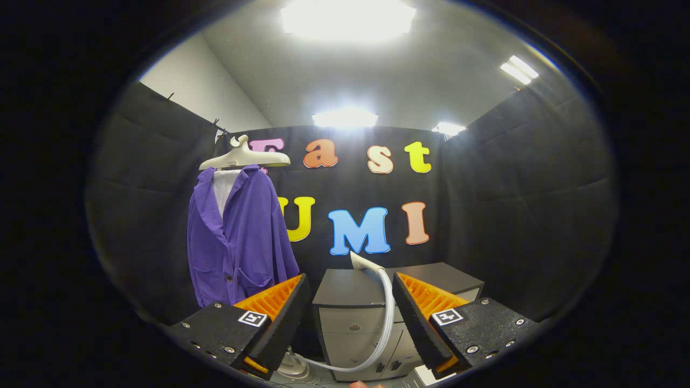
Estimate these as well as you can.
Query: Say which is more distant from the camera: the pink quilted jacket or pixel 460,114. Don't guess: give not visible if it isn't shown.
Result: not visible
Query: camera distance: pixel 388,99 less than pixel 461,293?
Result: nope
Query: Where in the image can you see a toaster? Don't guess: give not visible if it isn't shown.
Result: not visible
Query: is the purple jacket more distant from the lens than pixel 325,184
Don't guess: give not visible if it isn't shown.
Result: nope
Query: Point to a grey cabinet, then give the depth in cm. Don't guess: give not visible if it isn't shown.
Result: 350,302, 38.6 centimeters
